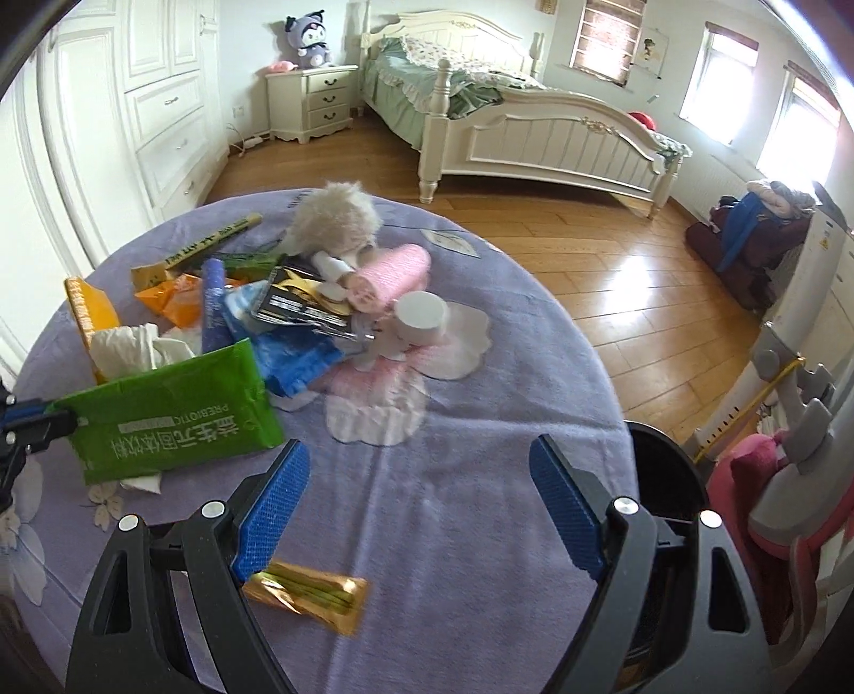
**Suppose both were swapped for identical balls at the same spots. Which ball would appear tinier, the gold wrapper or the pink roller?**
The pink roller

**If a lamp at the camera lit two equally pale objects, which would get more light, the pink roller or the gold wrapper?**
The gold wrapper

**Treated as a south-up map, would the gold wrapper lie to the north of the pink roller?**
Yes

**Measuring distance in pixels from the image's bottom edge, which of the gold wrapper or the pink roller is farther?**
The pink roller

